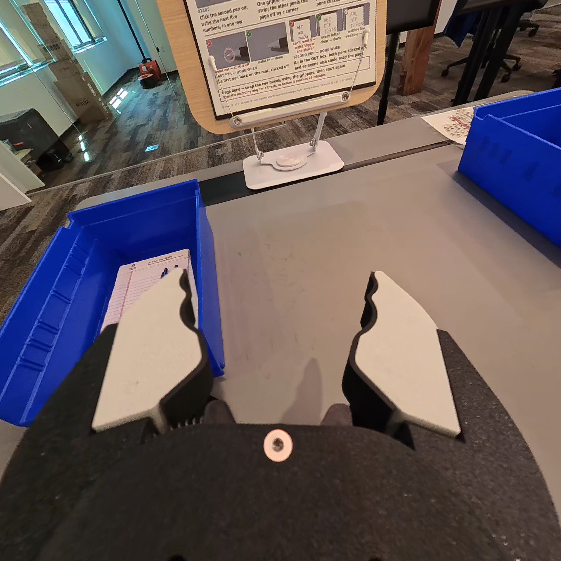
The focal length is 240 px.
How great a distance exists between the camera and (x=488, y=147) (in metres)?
0.380

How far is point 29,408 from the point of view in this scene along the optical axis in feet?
0.785

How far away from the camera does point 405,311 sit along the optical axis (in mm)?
94

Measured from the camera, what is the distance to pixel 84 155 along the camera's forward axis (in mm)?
3111

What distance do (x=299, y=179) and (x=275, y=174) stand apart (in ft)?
0.223

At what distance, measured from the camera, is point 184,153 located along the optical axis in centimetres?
256.7

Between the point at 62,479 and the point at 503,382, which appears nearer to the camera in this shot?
the point at 62,479

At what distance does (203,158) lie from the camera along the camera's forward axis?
94.70 inches

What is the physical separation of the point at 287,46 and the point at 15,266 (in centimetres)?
244.4

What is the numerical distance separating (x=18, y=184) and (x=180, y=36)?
11.594 ft

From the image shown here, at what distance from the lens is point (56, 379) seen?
274 mm

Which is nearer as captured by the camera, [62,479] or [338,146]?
[62,479]

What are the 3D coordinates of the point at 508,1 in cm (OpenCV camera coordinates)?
(60.6, -74.3, 62.6)

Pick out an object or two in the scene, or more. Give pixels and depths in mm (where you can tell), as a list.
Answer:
- blue bin [54, 303]: 301 mm
- document stand [291, 164]: 548 mm
- white lined notepad [142, 288]

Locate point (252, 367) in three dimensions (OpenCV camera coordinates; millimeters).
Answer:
(-34, 104, 284)

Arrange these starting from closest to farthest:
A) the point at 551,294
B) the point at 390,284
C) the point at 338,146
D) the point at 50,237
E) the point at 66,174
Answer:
the point at 390,284 < the point at 551,294 < the point at 338,146 < the point at 50,237 < the point at 66,174

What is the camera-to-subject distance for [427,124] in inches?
23.30

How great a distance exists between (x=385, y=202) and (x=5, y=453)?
0.631 metres
